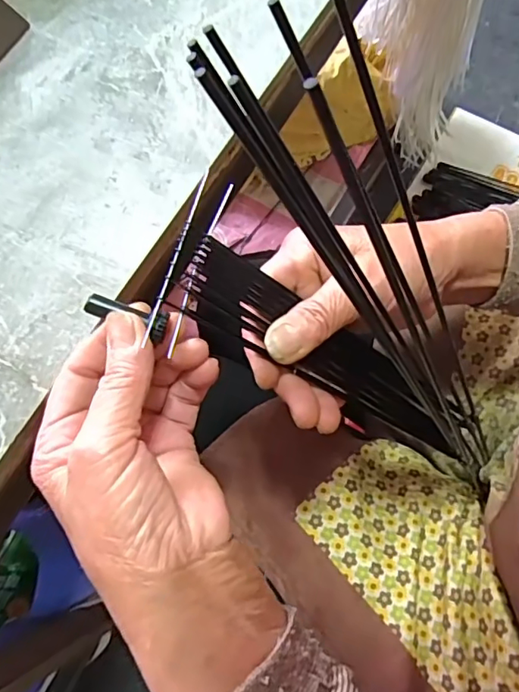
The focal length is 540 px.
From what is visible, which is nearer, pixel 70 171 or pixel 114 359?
pixel 114 359

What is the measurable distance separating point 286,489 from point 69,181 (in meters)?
0.271

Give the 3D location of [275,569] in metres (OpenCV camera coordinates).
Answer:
(0.012, 0.159, 0.411)

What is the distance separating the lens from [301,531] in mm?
414

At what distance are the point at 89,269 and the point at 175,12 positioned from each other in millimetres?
206

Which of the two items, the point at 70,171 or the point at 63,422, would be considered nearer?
the point at 63,422

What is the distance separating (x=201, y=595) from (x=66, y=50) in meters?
0.350

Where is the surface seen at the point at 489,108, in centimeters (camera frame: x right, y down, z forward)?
(57.0, -58.8, 126.1)

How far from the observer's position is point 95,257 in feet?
1.026

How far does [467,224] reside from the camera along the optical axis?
30.2cm

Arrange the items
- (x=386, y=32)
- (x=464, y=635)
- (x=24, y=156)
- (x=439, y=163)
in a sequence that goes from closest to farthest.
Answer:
(x=24, y=156), (x=464, y=635), (x=386, y=32), (x=439, y=163)

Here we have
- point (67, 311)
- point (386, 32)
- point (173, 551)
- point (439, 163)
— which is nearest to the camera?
point (173, 551)

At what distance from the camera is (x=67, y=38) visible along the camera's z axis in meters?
0.364

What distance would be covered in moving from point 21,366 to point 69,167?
12.7 centimetres

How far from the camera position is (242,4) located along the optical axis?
0.366 m

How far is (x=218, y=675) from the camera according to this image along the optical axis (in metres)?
0.224

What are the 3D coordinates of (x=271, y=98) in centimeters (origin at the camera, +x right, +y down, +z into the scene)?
(0.8, -17.3, 36.0)

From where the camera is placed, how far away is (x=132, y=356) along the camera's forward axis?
24.6cm

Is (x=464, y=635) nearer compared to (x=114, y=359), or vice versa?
(x=114, y=359)

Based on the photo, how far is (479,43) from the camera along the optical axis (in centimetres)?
135.4

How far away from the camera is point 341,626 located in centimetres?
39.2

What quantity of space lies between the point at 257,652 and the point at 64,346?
17.3 centimetres

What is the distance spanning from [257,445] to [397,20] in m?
0.780
